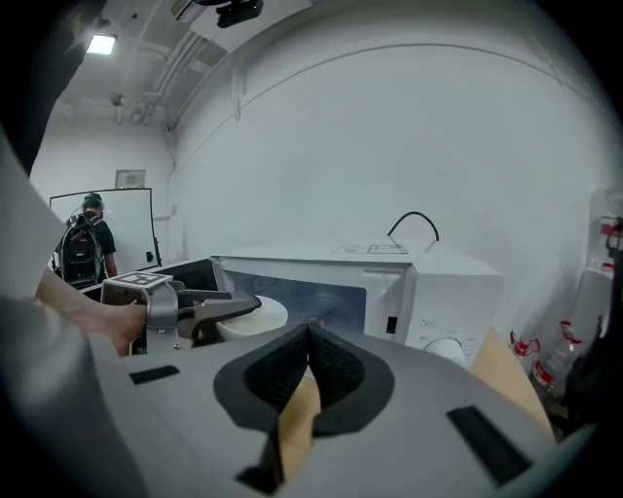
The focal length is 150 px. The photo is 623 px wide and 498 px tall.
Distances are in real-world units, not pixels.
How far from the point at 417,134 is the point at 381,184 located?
0.925 ft

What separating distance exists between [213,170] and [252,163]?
0.531 meters

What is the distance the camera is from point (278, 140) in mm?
737

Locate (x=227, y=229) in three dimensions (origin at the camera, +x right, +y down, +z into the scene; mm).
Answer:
(-671, -160, 1078)

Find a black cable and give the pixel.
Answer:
[414, 213]

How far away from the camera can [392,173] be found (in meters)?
0.533

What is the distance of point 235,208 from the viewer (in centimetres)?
99.2

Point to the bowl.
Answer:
(265, 314)

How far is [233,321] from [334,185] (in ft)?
2.180

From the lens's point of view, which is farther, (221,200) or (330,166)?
(221,200)

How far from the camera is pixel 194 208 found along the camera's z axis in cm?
132.1

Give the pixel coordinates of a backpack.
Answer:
(84, 243)

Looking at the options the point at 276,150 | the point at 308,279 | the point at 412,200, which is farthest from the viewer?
the point at 276,150

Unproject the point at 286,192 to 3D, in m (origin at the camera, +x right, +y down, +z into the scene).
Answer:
(-0.135, -0.315, 0.774)

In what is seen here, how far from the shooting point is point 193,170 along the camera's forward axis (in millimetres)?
1251

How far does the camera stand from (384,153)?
1.729 ft

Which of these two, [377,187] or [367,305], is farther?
[377,187]

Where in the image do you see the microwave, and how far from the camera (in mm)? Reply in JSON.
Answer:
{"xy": [428, 283], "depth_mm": 90}

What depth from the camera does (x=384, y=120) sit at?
0.490 m

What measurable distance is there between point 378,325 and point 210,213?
147.3cm

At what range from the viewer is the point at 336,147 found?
2.007 ft
